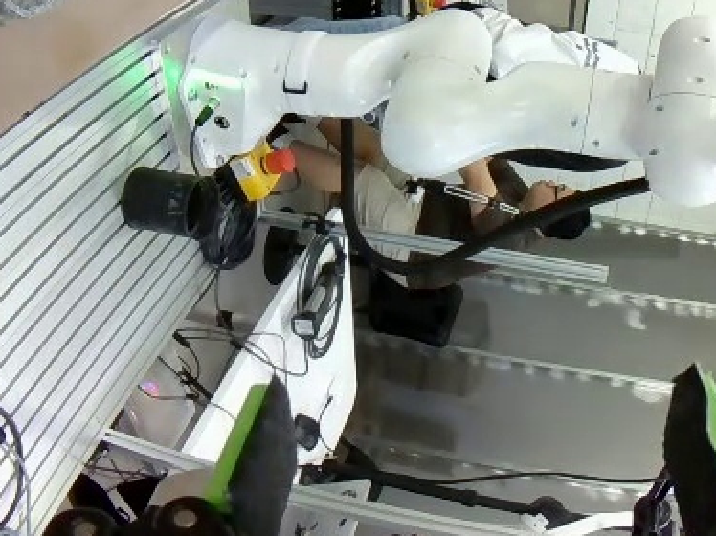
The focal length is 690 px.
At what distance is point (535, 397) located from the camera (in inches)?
123.96

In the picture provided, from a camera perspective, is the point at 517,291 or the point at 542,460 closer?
the point at 542,460

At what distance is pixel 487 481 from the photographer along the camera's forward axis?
2790mm

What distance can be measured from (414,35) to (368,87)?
0.089 metres

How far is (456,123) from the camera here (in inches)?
30.21

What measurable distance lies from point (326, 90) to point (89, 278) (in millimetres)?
378

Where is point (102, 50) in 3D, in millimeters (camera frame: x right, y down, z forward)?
(-218, -176, 535)

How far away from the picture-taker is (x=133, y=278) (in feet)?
2.963

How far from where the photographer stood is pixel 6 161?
63.9cm

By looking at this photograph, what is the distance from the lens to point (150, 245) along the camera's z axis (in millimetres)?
934

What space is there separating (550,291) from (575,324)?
0.248 meters

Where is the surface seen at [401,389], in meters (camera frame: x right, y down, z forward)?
(0.195, 0.572, 3.224)

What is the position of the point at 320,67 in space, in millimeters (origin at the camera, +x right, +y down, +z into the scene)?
(-50, -251, 851)

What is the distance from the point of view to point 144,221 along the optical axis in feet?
2.808

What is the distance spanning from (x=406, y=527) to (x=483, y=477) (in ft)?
7.034

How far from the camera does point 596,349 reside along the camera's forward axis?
3.322 m

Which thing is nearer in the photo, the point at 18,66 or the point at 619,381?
the point at 18,66

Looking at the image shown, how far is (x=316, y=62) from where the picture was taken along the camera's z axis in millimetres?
852

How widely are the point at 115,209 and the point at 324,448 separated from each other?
0.810 metres

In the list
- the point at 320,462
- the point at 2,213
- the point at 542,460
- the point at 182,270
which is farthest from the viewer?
the point at 542,460

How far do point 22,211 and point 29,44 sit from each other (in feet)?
0.887

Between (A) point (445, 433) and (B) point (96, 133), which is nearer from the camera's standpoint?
(B) point (96, 133)

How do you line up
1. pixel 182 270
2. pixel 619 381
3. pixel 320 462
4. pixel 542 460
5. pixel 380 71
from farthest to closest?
pixel 619 381, pixel 542 460, pixel 320 462, pixel 182 270, pixel 380 71
